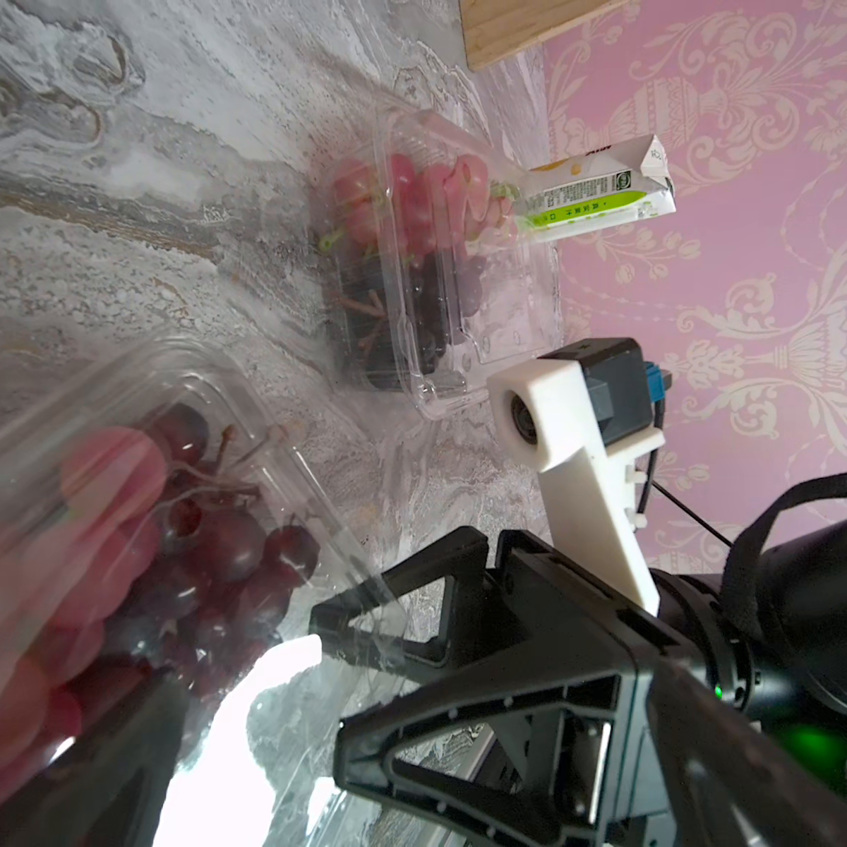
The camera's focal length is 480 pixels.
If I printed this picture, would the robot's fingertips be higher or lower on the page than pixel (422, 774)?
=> Higher.
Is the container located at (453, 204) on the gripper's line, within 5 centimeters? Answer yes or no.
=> No.
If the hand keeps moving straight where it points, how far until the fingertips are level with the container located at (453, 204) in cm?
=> 19.6 centimeters.
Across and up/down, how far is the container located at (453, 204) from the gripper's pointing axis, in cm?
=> Right: 1.8 centimeters, then up: 6.9 centimeters.
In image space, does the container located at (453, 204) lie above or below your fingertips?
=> Above.
